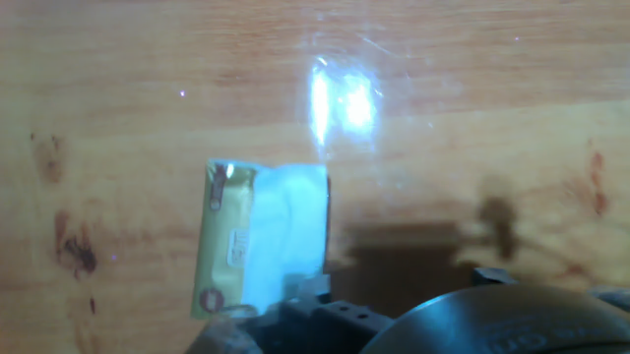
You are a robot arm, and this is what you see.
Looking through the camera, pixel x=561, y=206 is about 37.1 cm away.
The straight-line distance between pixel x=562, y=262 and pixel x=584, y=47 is 17.7 cm.
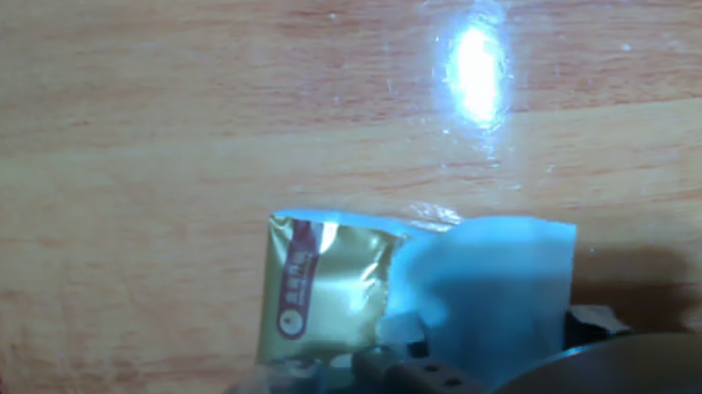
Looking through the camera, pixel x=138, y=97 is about 28.0 cm away.
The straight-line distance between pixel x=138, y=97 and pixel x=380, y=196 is 10.2 cm.
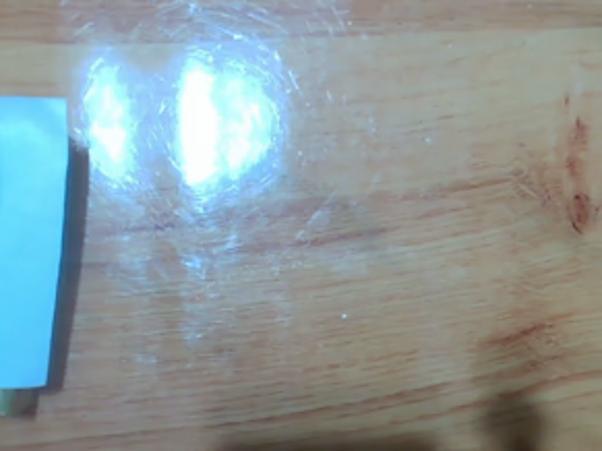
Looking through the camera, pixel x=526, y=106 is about 43.9 cm away.
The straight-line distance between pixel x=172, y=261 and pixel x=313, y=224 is 6.6 cm.
